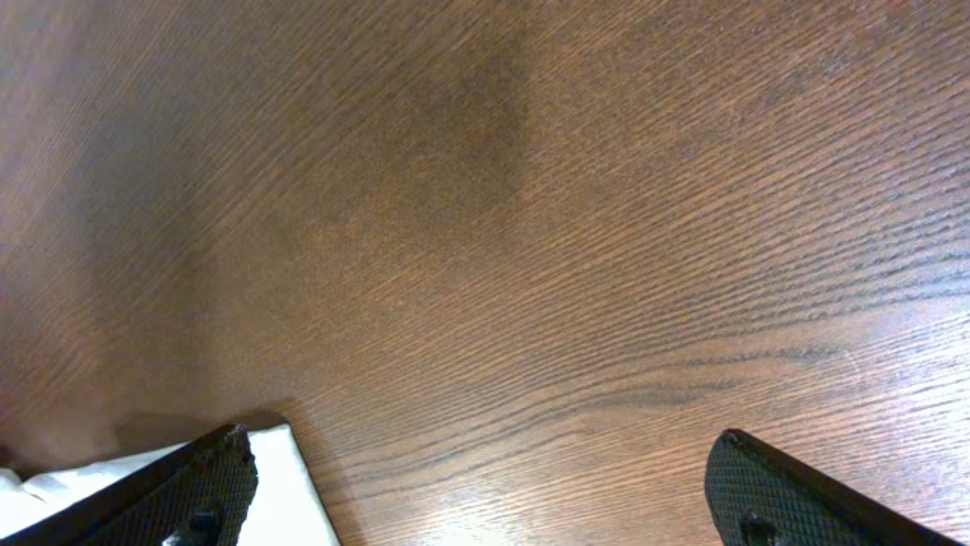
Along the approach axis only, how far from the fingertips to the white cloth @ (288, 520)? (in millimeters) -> Roughly 150 millimeters
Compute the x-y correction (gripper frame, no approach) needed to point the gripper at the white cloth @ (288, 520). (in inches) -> 5.0 inches to the left and 8.2 inches down
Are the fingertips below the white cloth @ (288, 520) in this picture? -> No
